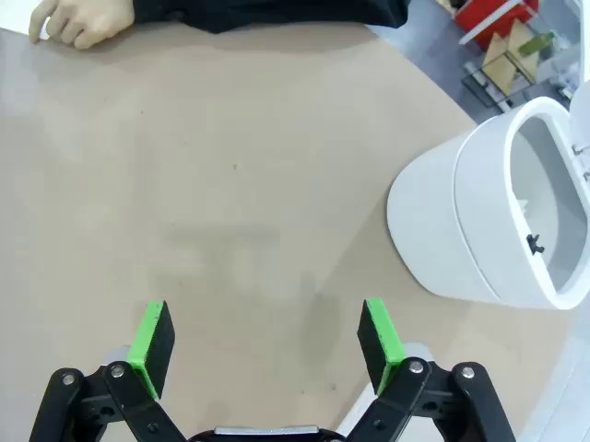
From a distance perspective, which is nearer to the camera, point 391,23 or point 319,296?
point 319,296

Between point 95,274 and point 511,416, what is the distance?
460 mm

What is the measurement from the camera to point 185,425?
223 millimetres

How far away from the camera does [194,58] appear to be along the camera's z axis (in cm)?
25.0

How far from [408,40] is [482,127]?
1.547 meters

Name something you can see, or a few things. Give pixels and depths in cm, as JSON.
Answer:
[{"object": "white cylindrical bin", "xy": [461, 231], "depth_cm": 19.0}]

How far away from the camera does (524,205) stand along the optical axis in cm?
25.5

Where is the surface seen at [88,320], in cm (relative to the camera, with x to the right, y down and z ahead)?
(-15.6, 6.9, 21.4)

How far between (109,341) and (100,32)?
0.816 feet

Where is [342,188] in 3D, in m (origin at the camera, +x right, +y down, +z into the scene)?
(0.038, -0.033, 0.270)

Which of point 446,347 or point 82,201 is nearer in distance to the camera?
point 82,201

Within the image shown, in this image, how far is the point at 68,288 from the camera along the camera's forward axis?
21.2 centimetres

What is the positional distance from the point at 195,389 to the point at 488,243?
0.741 feet

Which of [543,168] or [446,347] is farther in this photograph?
[446,347]

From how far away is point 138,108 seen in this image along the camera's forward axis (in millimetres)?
236

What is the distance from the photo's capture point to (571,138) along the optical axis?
0.588 ft

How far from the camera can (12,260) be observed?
0.201 metres

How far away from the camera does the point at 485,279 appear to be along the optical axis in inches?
7.54
